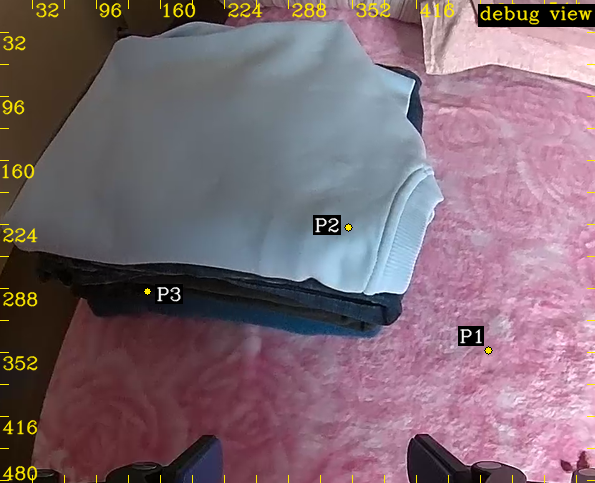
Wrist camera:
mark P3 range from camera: 34 centimetres
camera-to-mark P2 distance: 24 centimetres
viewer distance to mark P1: 35 centimetres
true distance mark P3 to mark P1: 28 centimetres
